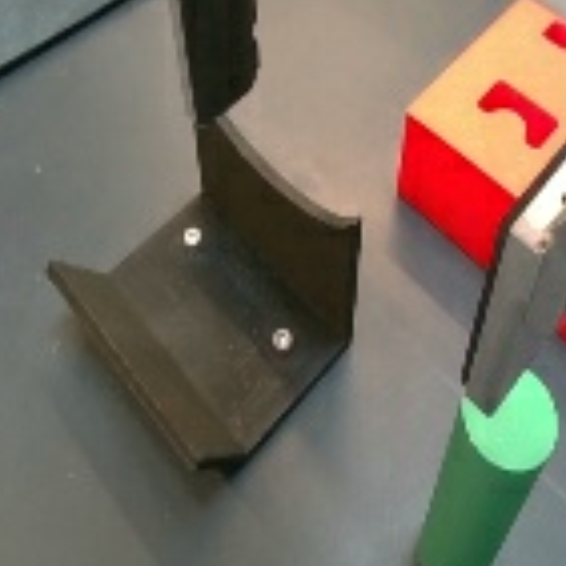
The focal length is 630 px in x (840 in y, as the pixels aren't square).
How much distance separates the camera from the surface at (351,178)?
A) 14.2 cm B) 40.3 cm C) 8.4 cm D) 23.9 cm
B)
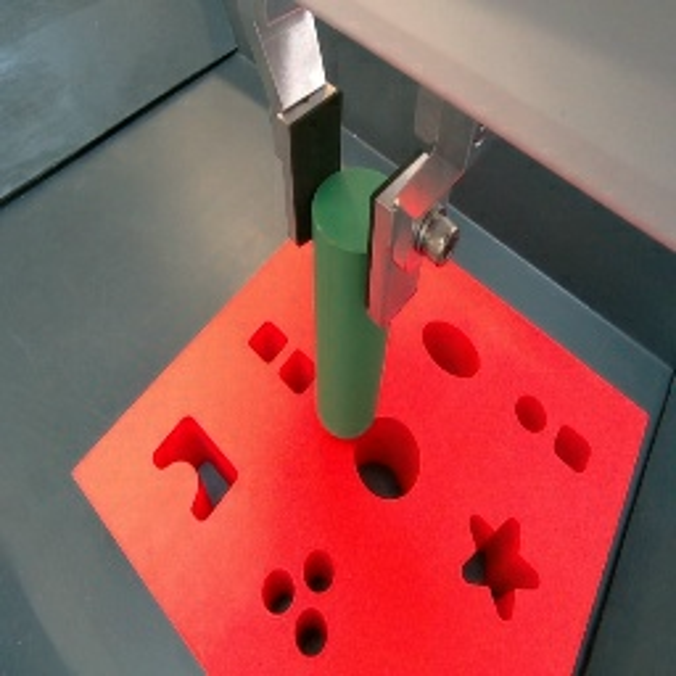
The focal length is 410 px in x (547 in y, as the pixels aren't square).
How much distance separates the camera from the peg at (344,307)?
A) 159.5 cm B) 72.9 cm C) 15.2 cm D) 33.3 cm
C)
